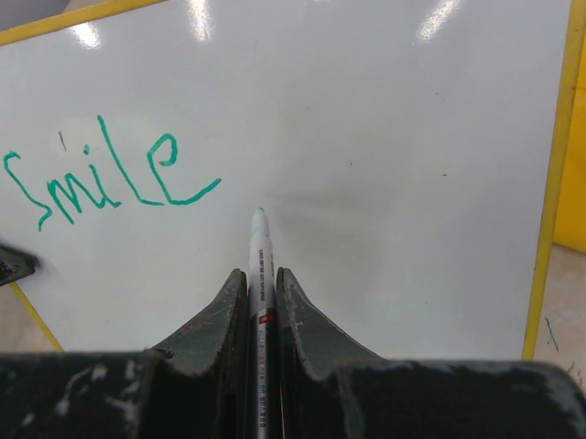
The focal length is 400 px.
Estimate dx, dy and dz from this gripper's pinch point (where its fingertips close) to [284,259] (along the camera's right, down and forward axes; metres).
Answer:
(0.005, 0.002, 0.083)

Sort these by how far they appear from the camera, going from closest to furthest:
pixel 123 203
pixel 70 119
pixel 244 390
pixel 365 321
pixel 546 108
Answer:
pixel 244 390 < pixel 546 108 < pixel 70 119 < pixel 123 203 < pixel 365 321

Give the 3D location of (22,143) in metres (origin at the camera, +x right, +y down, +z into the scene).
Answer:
(-0.153, -0.043, 0.216)

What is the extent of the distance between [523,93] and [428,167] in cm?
4.8

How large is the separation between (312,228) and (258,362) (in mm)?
124

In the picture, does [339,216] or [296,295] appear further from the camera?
[339,216]

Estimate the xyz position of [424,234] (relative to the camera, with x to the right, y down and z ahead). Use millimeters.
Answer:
(68, 8, 209)

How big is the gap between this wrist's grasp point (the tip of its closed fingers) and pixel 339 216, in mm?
75

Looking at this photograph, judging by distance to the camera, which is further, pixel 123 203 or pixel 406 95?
pixel 123 203

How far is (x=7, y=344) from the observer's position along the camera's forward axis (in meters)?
0.41

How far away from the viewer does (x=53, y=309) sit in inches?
11.33

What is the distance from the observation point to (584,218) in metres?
0.29

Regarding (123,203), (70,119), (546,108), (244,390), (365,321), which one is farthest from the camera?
(365,321)

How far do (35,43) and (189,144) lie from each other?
0.09 meters

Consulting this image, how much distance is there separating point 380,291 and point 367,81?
0.396ft

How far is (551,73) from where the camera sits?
0.16 metres

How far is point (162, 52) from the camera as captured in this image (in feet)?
0.59

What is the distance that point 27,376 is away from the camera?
3.1cm

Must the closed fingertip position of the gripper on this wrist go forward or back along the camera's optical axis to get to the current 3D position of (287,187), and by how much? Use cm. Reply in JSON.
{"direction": "forward", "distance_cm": 5.8}

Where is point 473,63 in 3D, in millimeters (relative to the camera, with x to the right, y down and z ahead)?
(73, -63, 163)

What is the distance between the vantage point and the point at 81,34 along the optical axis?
0.592 ft

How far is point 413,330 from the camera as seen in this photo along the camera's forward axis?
24.8 centimetres

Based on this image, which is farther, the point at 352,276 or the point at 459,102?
the point at 352,276

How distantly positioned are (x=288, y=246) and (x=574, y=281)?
0.774 ft

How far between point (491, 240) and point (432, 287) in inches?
1.64

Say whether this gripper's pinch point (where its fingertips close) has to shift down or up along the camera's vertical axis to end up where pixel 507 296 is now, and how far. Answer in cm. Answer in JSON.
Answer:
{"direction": "down", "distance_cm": 2.2}

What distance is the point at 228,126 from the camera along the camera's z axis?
194 millimetres
